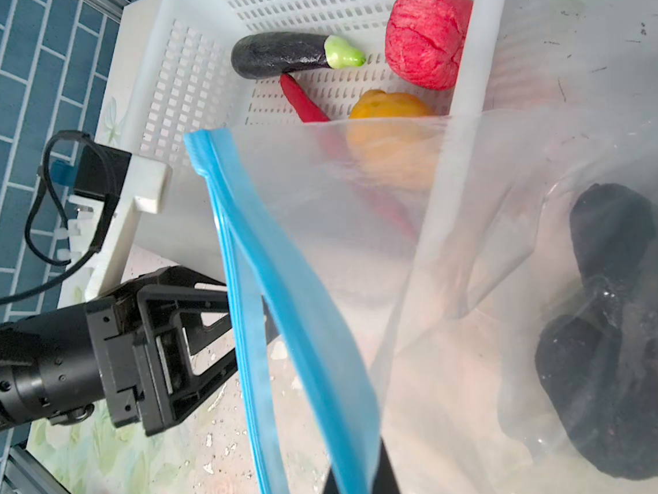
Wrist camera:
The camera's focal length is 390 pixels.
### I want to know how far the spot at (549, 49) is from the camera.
27.7 cm

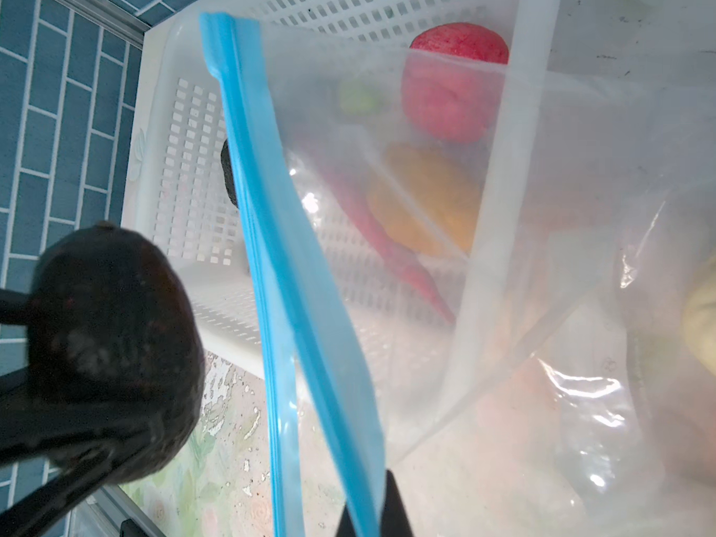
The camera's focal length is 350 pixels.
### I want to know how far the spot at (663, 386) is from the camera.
19.4 cm

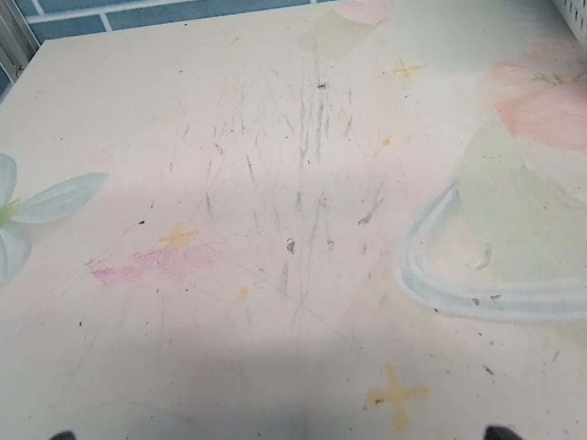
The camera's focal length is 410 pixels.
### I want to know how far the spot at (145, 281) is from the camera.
21.1 cm

